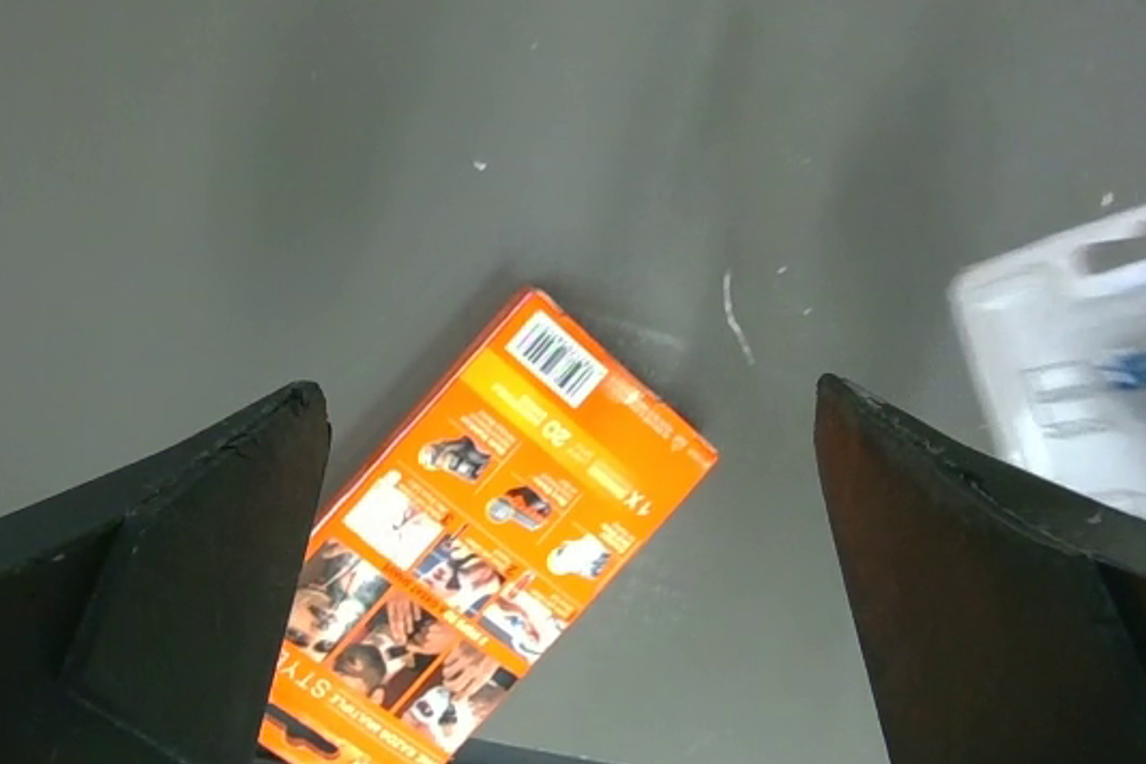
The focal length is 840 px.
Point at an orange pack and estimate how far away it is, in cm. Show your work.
Location: (539, 464)
Endpoints: (280, 754), (624, 370)
Apparent size = √((624 - 280)² + (754 - 370)²) = 516 px
Actual size ≈ 20.0 cm
Distance from the camera = focal length × actual size / apparent size = 840 × 20.0 / 516 = 32.6 cm
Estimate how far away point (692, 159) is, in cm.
33.2
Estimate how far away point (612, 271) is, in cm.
33.2
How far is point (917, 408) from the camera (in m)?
0.364
